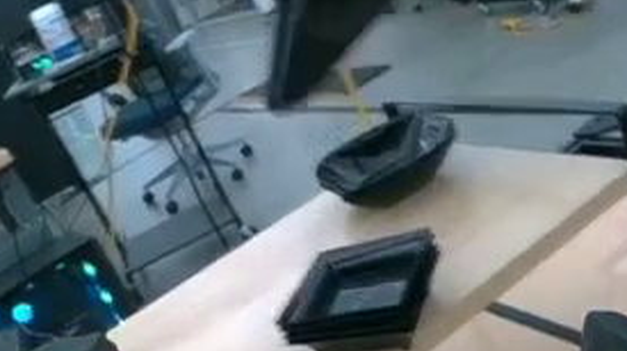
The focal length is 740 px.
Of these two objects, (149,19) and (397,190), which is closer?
(397,190)

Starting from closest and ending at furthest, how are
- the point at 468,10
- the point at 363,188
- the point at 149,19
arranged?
the point at 363,188
the point at 149,19
the point at 468,10

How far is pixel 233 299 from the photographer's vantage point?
1.413 ft

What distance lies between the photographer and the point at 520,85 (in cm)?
338.5

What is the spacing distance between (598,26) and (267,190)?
5.947 ft

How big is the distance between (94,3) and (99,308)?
3.775 feet

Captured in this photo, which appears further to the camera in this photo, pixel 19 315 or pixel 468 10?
pixel 468 10

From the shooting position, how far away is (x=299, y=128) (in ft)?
13.67

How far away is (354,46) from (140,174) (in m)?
3.67

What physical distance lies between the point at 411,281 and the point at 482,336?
0.24 m

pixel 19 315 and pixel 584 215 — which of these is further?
pixel 19 315

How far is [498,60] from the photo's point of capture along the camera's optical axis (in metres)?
3.87

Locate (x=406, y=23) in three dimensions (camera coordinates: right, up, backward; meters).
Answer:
(0.656, 1.072, -5.354)

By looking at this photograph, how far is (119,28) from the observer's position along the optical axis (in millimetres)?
2825

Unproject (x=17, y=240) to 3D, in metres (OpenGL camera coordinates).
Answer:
(-1.048, -0.230, -2.545)

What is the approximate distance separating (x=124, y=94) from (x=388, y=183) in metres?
2.84

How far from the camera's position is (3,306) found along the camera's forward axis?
2.37 m

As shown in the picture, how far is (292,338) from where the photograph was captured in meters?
0.35

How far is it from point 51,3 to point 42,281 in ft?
3.54

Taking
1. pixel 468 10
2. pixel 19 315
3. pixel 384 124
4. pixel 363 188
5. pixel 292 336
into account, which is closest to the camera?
pixel 292 336

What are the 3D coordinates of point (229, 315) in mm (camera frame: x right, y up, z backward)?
(-48, -80, -415)

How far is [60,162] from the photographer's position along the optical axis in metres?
3.09

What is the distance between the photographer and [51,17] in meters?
2.75
